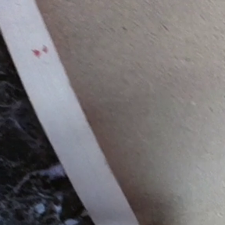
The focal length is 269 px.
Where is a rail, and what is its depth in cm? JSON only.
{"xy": [53, 99], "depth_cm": 8.9}
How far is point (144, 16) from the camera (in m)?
0.102
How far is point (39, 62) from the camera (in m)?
0.087
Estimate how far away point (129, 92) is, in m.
0.104
